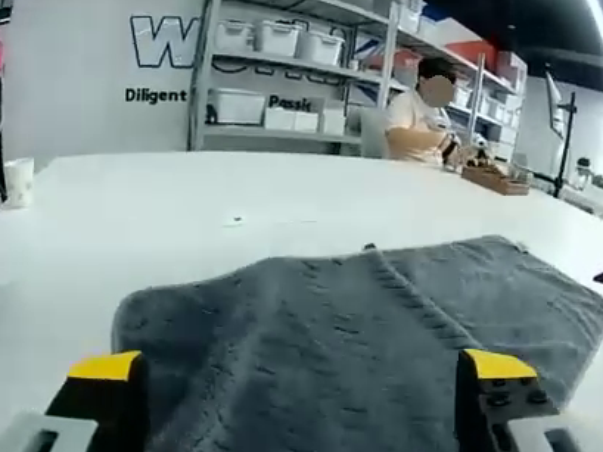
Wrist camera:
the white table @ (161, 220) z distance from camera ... 46 centimetres
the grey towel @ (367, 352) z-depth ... 26 centimetres
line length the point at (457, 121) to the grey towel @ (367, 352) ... 389 centimetres
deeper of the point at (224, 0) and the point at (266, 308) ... The point at (224, 0)
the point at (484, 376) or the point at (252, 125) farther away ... The point at (252, 125)
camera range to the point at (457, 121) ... 336 centimetres
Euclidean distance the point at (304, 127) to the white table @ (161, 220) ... 231 centimetres
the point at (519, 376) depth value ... 7 centimetres
